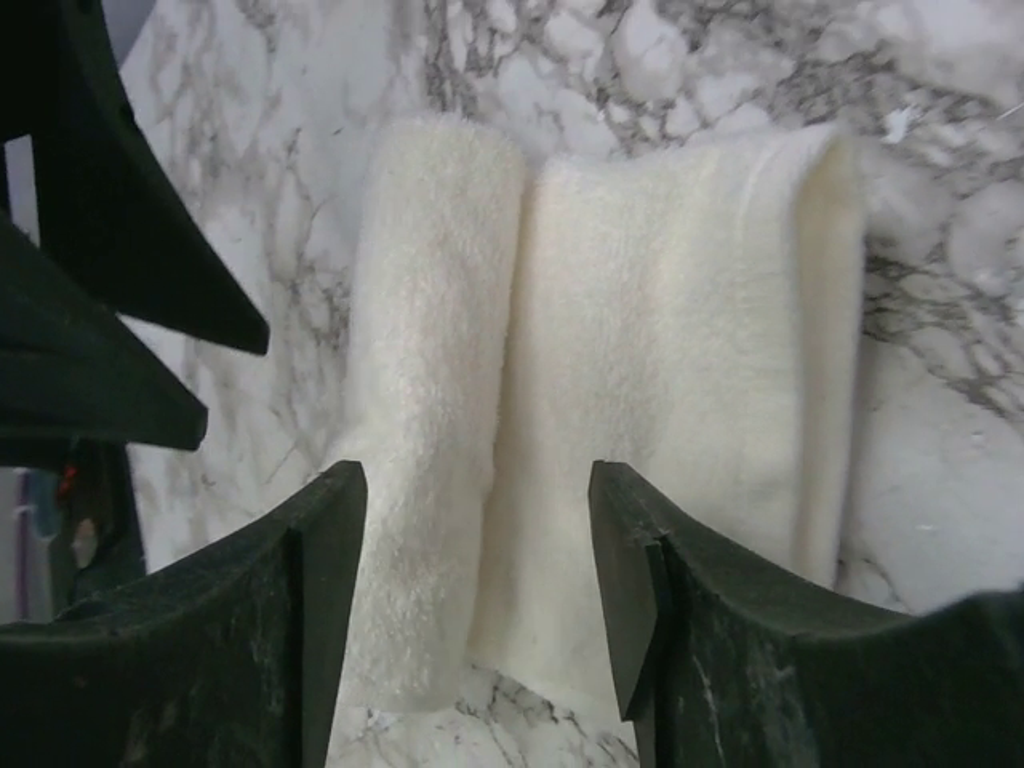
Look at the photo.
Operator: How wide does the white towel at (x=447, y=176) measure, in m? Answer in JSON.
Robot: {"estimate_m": 0.042}
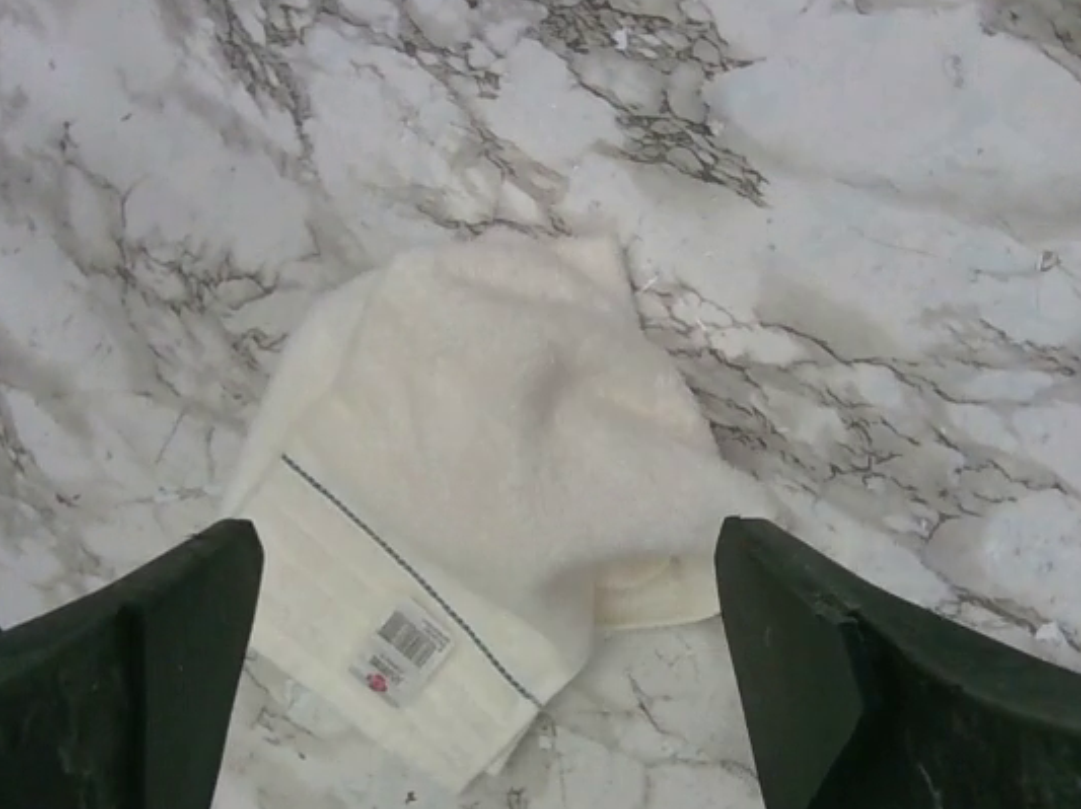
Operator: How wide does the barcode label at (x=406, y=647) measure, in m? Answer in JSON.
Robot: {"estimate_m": 0.029}
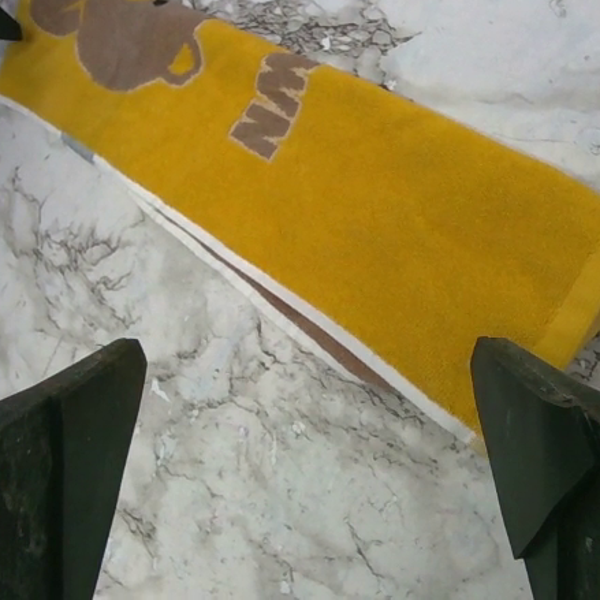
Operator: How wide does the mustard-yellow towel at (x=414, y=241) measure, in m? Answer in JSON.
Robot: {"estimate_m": 0.125}
